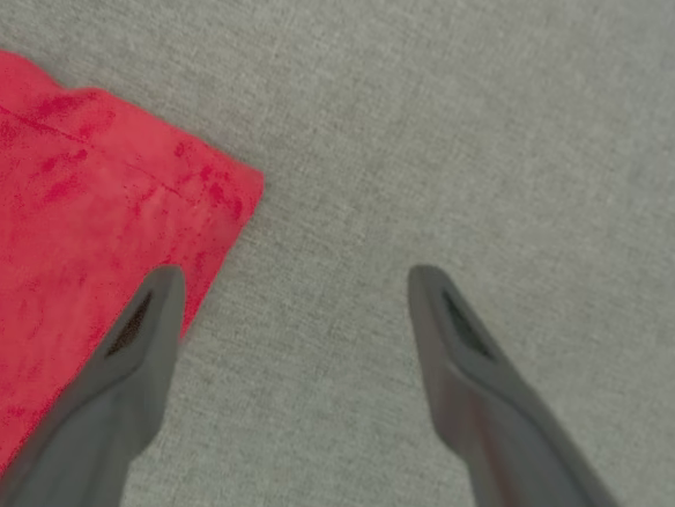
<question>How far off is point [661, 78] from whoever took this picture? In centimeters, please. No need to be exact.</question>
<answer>Approximately 22 cm</answer>
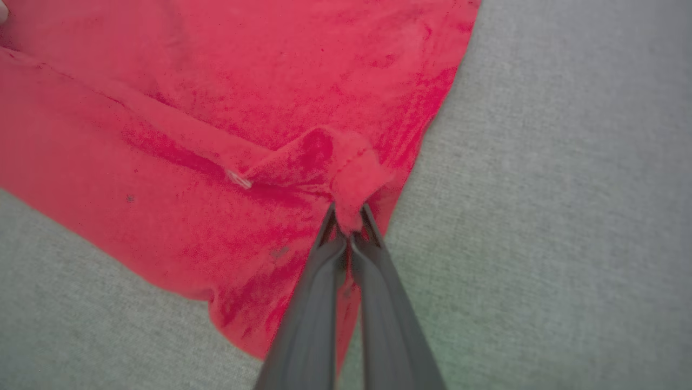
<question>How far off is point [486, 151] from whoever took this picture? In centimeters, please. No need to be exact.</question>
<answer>Approximately 13 cm</answer>
